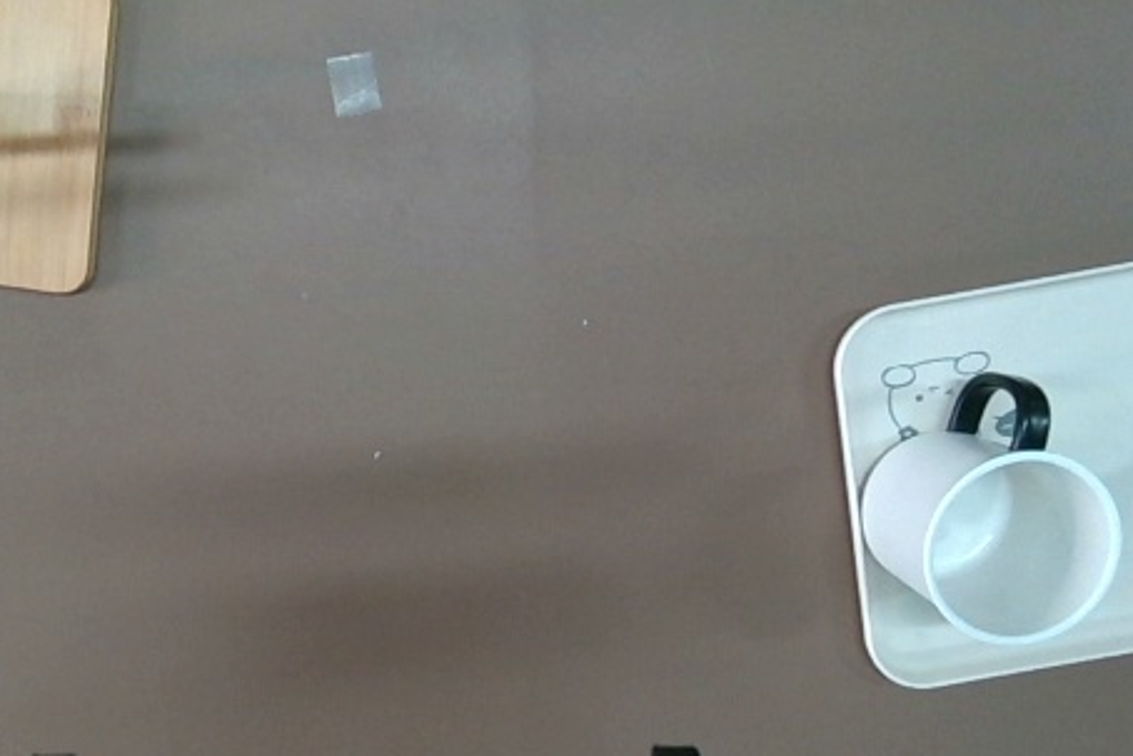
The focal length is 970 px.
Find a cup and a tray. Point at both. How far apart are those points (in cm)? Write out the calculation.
Cup: at (1004, 535), depth ≈ 53.9 cm
Tray: at (1119, 340), depth ≈ 52.5 cm
Offset across the image ≈ 12.2 cm
Depth offset = 53.9 - 52.5 = 1.4 cm
Straight-line distance = √(offset across the image² + depth offset²) = √(12.2² + 1.4²) = 12.3 cm
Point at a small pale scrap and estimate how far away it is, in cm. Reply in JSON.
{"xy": [355, 91], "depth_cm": 50.4}
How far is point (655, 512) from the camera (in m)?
0.537
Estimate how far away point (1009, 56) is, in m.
0.505
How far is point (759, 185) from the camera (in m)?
0.513
